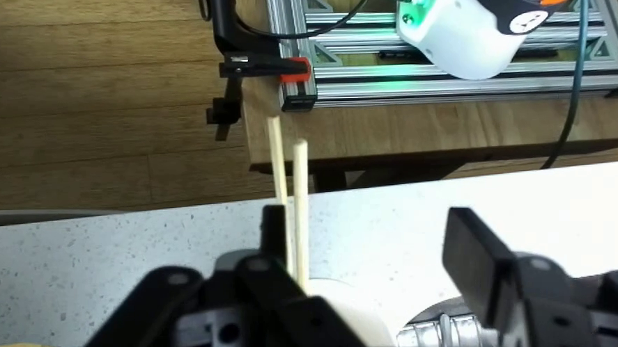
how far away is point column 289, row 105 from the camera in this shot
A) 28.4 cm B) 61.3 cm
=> B
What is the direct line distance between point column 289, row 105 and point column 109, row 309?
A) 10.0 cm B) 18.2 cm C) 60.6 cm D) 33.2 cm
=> D
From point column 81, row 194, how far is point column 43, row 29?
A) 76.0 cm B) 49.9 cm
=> B
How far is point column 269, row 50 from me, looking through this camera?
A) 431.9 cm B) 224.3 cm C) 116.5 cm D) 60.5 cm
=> D
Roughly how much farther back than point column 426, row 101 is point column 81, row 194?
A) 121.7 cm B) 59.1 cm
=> B
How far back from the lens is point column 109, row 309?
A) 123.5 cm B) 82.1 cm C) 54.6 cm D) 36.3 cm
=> D
